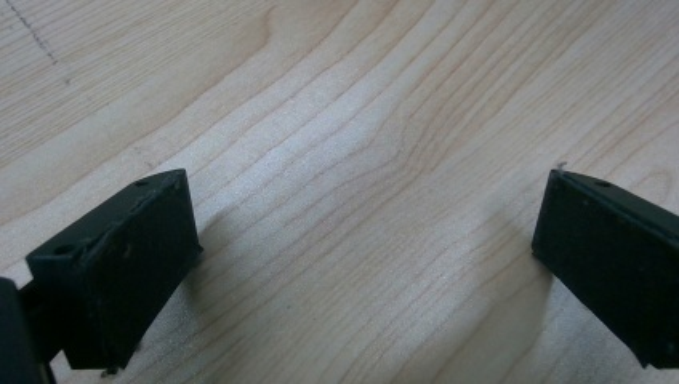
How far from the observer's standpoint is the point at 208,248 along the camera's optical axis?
95 mm

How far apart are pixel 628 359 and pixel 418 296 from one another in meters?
0.052

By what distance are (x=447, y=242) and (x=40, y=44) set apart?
0.153m

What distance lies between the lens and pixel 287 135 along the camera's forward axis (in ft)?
0.358

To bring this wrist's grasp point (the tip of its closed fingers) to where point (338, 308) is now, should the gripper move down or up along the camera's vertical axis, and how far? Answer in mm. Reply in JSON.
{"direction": "down", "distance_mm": 28}

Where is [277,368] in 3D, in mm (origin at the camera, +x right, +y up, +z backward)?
(-15, -43, -84)

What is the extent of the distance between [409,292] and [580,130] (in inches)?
3.07

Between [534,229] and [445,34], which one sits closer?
[534,229]

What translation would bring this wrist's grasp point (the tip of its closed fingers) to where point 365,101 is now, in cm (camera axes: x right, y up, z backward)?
(-0.1, 3.2, -0.3)

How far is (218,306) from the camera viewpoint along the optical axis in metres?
0.090

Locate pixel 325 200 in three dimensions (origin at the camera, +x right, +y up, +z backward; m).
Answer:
(-0.004, -0.002, -0.101)

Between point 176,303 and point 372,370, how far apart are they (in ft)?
0.173

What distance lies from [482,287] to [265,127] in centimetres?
7.9

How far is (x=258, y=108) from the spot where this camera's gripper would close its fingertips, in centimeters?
4.7

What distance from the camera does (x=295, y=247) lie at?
0.315ft

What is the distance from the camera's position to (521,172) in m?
0.105

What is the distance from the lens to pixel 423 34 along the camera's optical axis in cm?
12.6

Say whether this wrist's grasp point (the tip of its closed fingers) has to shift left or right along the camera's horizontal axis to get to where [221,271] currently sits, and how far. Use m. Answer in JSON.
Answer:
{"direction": "left", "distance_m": 0.042}

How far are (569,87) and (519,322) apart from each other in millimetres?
82

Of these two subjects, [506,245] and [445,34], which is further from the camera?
[445,34]

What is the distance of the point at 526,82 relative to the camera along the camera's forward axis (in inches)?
4.65

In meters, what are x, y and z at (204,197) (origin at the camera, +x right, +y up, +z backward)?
(-0.039, -0.002, -0.101)

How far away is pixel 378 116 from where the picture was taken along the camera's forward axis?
0.368ft

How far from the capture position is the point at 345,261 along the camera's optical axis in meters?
0.095
